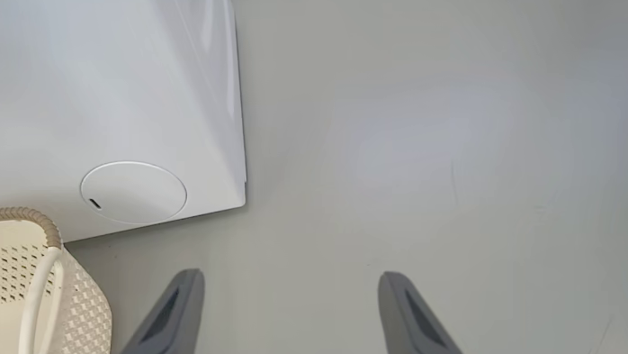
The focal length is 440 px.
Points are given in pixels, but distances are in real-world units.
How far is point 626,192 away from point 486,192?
0.440 ft

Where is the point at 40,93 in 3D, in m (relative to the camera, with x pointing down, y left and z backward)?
(-0.067, 0.217, -0.337)

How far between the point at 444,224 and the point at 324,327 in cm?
16.6

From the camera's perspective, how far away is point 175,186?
0.45 m

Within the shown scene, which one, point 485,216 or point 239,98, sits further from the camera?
point 239,98

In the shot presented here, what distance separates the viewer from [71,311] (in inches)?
14.11

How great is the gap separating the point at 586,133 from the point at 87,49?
20.14 inches

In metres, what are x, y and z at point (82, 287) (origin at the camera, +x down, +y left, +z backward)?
(0.103, 0.215, -0.387)

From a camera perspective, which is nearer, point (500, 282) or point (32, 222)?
point (32, 222)

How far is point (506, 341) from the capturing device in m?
0.40

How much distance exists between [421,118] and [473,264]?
202 mm

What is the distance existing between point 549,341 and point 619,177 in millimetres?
200

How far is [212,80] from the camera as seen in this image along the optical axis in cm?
44.1

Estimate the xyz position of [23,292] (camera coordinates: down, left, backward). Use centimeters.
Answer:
(13.3, 33.7, -47.5)

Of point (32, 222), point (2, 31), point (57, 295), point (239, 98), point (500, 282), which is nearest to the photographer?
point (2, 31)

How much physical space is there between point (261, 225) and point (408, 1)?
1.420 ft

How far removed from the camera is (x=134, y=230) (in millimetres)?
527

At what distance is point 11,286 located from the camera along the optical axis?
0.47 meters

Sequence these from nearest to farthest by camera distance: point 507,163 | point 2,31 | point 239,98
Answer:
point 2,31 < point 507,163 < point 239,98

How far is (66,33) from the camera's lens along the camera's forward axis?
0.30 meters

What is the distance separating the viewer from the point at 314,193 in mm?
522

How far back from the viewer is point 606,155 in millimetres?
497

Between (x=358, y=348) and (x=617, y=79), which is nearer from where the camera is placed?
(x=358, y=348)
